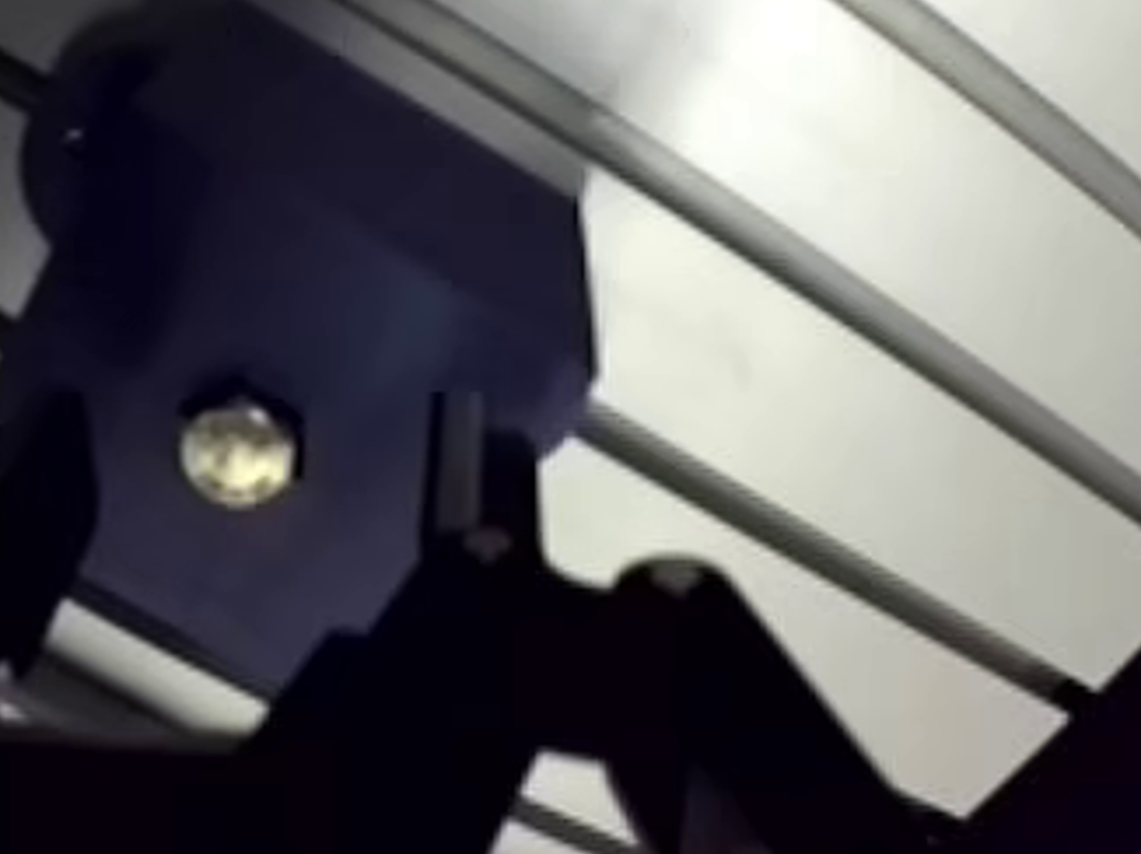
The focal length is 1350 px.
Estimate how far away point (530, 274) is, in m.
0.202
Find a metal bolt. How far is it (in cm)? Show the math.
Position in the image: (232, 435)
Edge pixels: (199, 414), (276, 491)
Size in pixels = √((276 - 199)² + (491 - 414)²) = 109 px
True size ≈ 1.5 cm
Depth = focal length × true size / size in pixels = 1350 × 1.5 / 109 = 18.6 cm
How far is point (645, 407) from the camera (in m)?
0.267
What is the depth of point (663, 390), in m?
0.266
